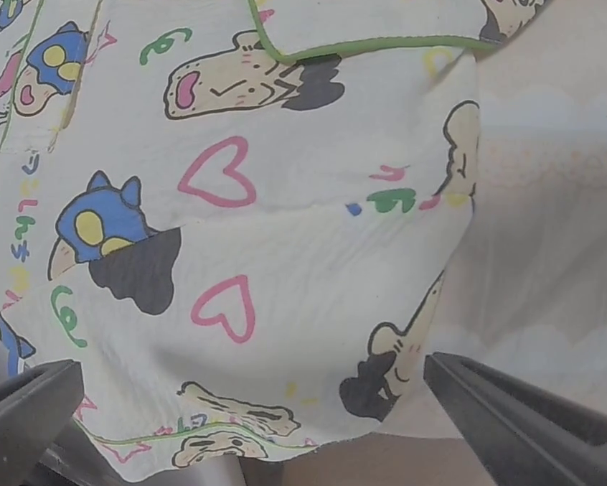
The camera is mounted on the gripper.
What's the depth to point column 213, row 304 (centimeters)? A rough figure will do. 11 centimeters.
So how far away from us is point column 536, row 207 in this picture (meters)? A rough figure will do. 0.11 meters.
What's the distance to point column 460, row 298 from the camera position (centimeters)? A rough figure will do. 11 centimeters.
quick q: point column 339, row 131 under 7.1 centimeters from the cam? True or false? False.
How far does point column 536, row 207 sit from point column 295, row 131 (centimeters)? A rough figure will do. 8 centimeters.
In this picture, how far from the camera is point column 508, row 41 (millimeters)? 118 millimeters.
